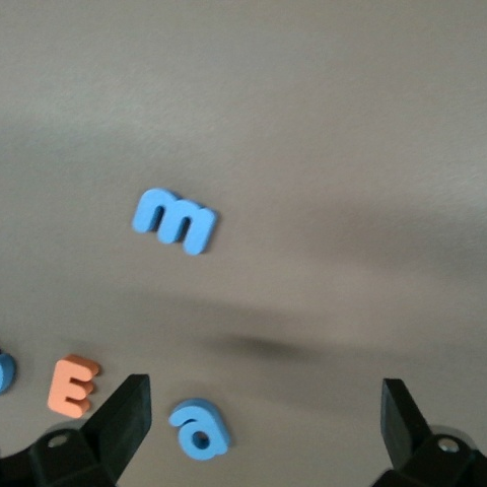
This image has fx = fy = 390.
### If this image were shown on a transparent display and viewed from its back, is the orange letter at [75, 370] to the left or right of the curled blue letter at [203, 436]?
Right.

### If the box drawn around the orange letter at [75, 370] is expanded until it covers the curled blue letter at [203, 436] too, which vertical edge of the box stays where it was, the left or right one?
Left.

